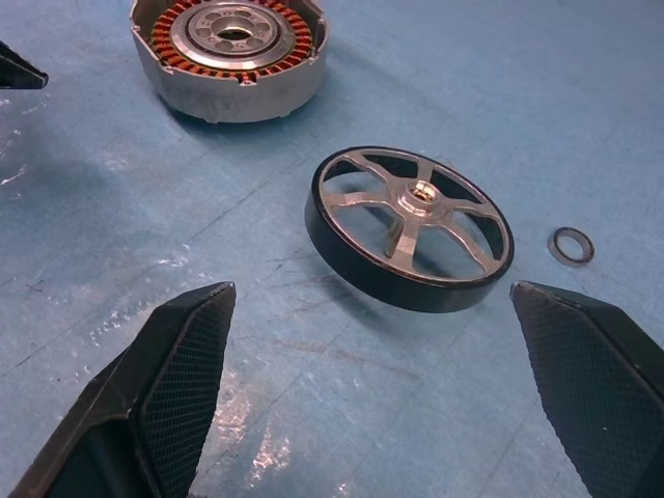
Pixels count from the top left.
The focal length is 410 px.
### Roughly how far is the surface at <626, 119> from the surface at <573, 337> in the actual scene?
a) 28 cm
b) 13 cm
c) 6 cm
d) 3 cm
a

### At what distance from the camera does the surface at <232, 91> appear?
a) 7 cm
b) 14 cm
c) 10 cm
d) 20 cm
d

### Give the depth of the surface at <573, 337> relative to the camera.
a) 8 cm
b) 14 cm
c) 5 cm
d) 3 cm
a

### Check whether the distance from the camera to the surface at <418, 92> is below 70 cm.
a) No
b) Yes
b

